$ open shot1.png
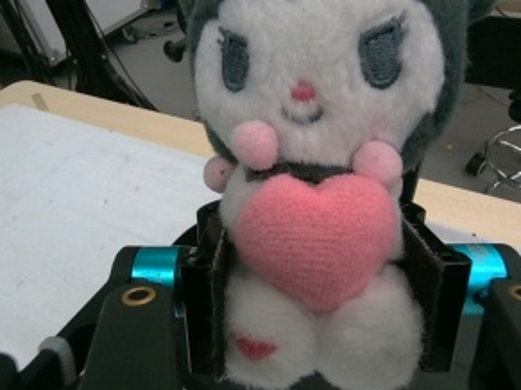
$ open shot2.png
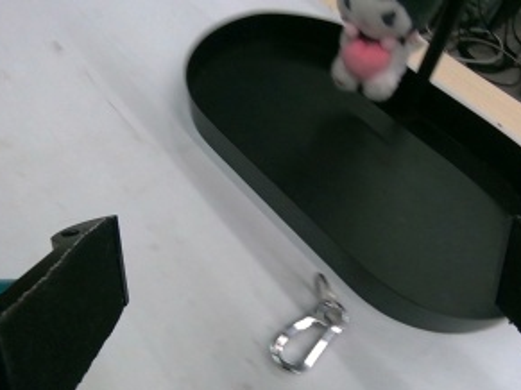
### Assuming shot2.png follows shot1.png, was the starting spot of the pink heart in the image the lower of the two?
yes

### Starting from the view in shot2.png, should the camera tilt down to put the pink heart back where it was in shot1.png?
no

